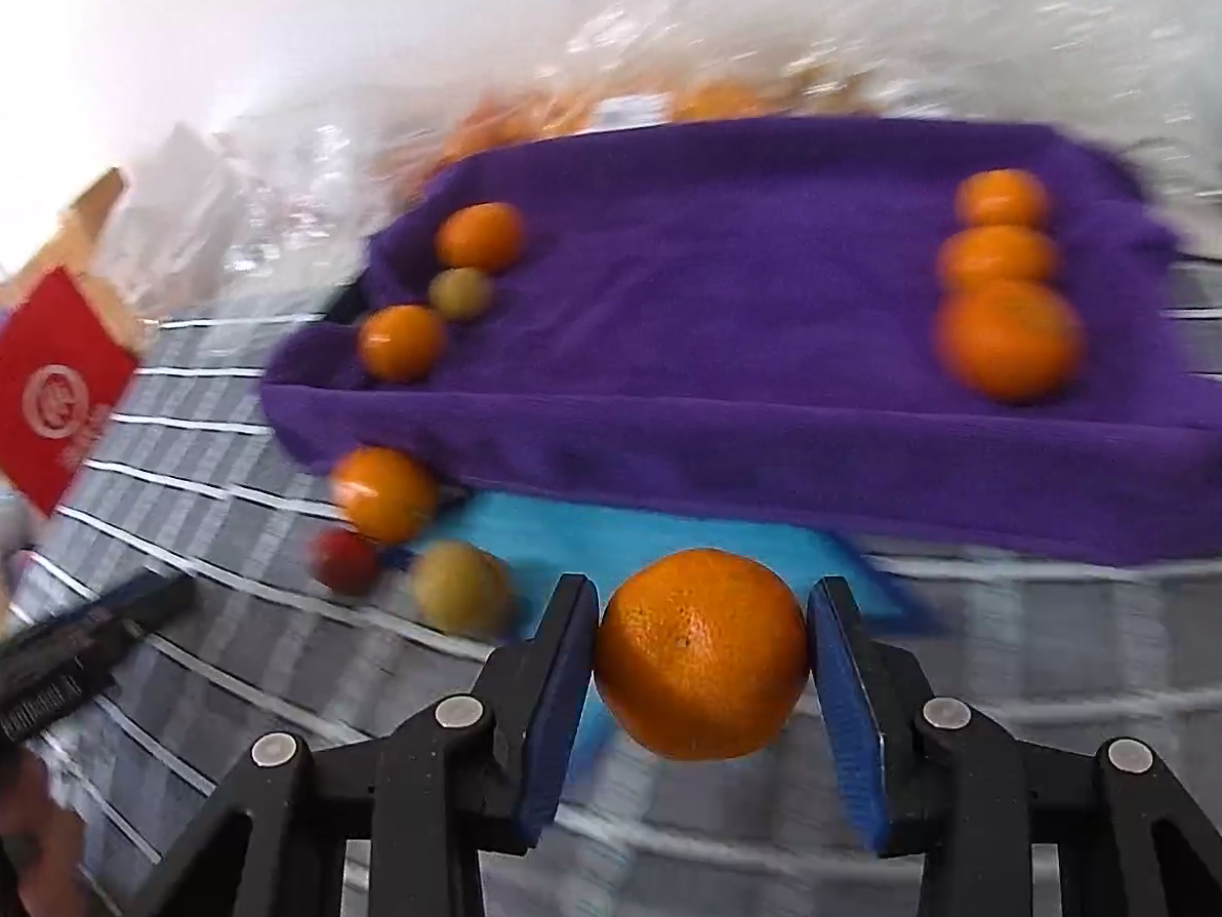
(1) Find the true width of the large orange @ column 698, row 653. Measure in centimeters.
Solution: Around 3.6cm across.
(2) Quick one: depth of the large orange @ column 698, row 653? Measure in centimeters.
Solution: 9.5cm, roughly.
